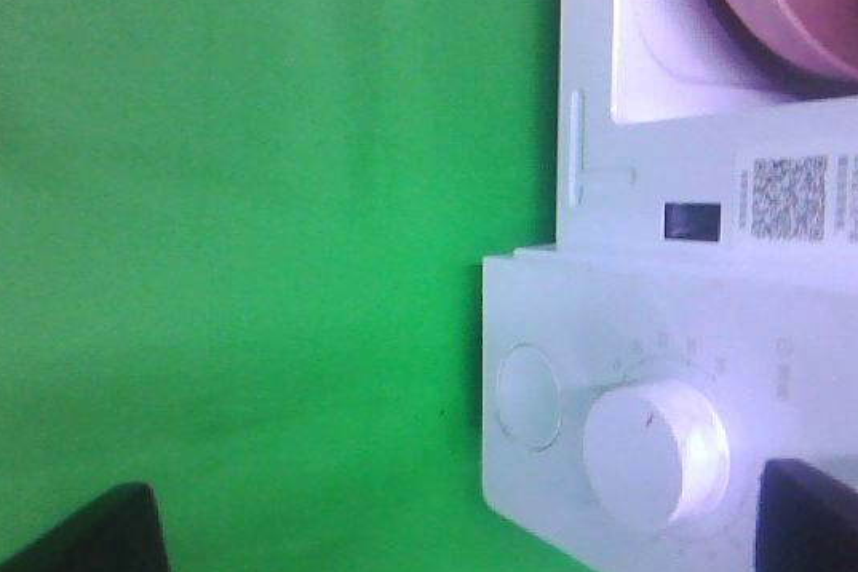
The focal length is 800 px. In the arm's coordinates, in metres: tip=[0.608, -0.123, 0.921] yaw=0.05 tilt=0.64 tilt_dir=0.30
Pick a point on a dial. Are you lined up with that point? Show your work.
Dial: pixel (655, 456)
Where the gripper would land, going straight down: (144, 331)
Error right in the image ≈ 0.084 m
Error up in the image ≈ -0.018 m
Image right, in the arm's axes = (cos(yaw), sin(yaw)) = (cos(0.05), sin(0.05)) = (0.999, 0.050)
Image up, in the arm's axes = (-sin(yaw), cos(yaw)) = (-0.050, 0.999)
Move = error right * image right + error up * image up = 0.084 * (0.999, 0.050) + (-0.018) * (-0.050, 0.999) = (0.085, -0.014) m
Target = tip + move = (0.608, -0.123) + (0.085, -0.014) = (0.693, -0.137) m
Length of the move = sqrt(0.085^2 + (-0.014)^2) = 0.086 m
Lined up (within 0.02 m)? 0.086 >= 0.02, so no
